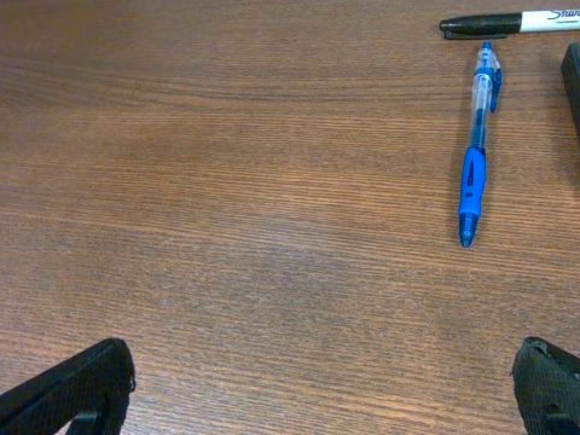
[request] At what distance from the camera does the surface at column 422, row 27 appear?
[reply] 272mm
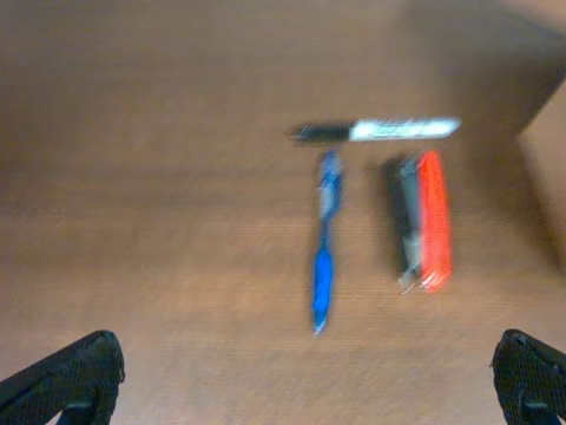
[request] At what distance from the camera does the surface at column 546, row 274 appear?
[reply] 264mm
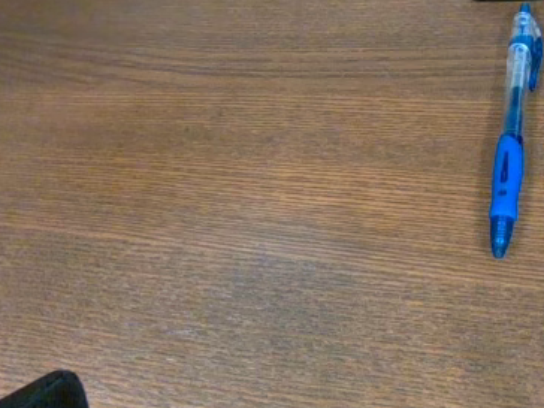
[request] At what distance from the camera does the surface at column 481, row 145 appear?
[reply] 215mm
